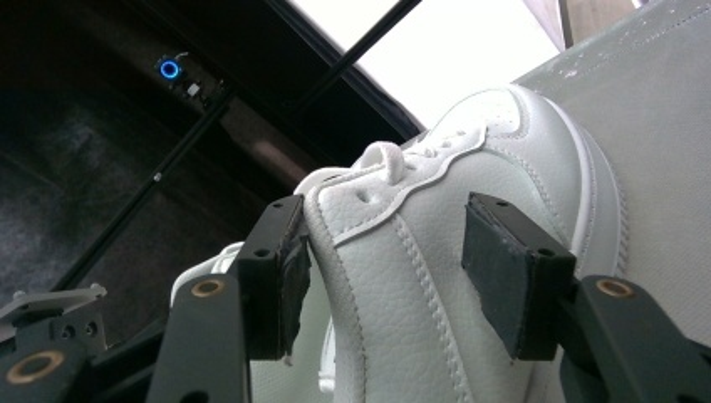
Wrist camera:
From this vantage point, how far off is the surface at (62, 232)?
Options: 48 cm | 104 cm | 225 cm
104 cm
How far is the surface at (277, 73) located from the surface at (641, 17)?
Options: 137 cm | 91 cm
137 cm
Give me the difference in range between the surface at (277, 73) and the surface at (505, 219), the first being farther.
Options: 89 cm | 59 cm | 134 cm
134 cm
The surface at (232, 145) nearer to the lens than the surface at (170, 222)?
Options: Yes | No
No
need distance the surface at (232, 145) to the surface at (62, 232)
Options: 62 cm | 30 cm
62 cm
